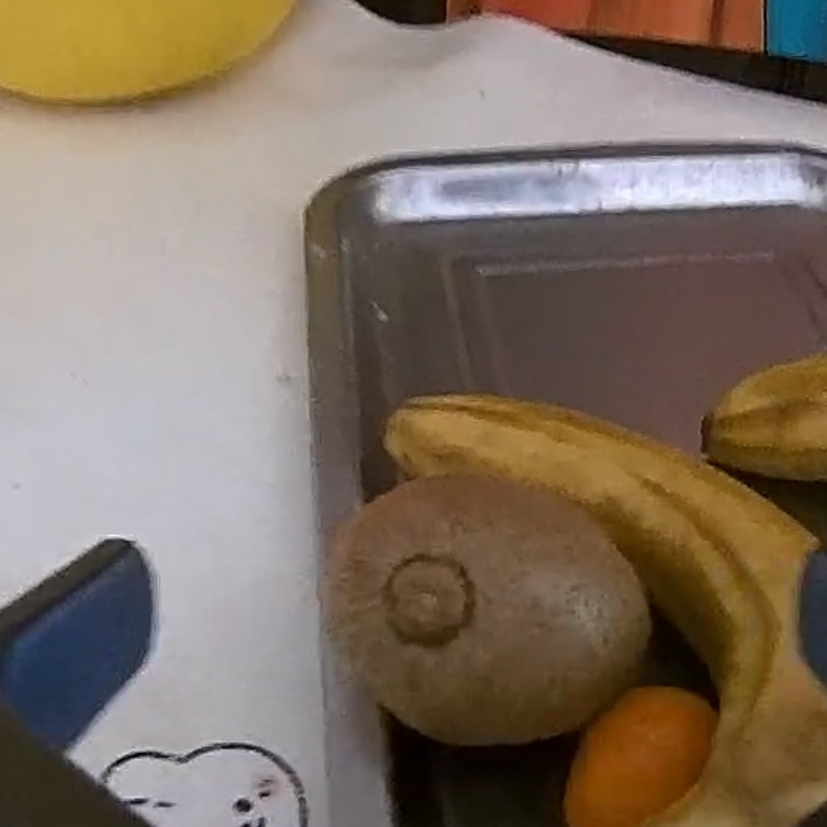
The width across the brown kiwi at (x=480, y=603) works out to 48 millimetres.
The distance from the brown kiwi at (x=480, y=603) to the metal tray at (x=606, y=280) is 189 millimetres.
